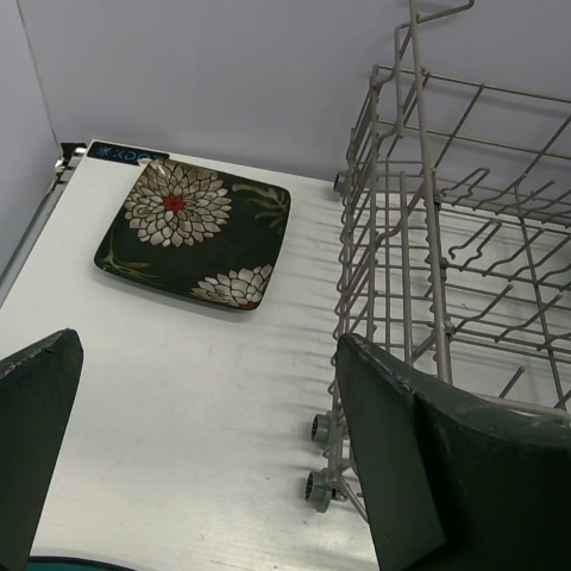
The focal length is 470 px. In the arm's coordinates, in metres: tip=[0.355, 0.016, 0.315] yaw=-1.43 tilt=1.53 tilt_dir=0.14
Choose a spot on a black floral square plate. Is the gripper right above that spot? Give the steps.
Black floral square plate: pixel (196, 232)
Where the gripper would land: (183, 524)
Gap right in the picture: about -0.002 m
Gap up in the picture: about 0.313 m
Picture right, in the arm's axes = (cos(yaw), sin(yaw)) = (cos(-1.43), sin(-1.43)) = (0.140, -0.990)
Picture up, in the arm's axes = (-sin(yaw), cos(yaw)) = (0.990, 0.140)
Move = gap right * picture right + gap up * picture up = -0.002 * (0.140, -0.990) + 0.313 * (0.990, 0.140) = (0.310, 0.046) m
Target = tip + move = (0.355, 0.016) + (0.310, 0.046) = (0.665, 0.062) m
Length of the move = sqrt(0.310^2 + 0.046^2) = 0.313 m
Lined up (within 0.02 m)? 0.313 >= 0.02, so no
